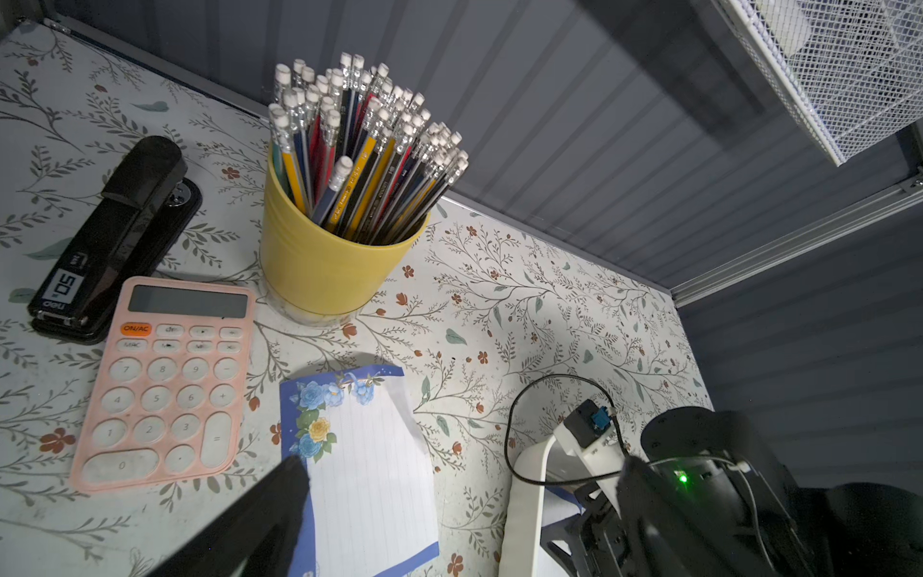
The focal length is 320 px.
Query: Which side edge of the image is the pink calculator not close to, left or right?
Result: right
Query: In the camera image, if the gripper moves a little to the right, is it moving away from or toward the pink calculator?
Result: away from
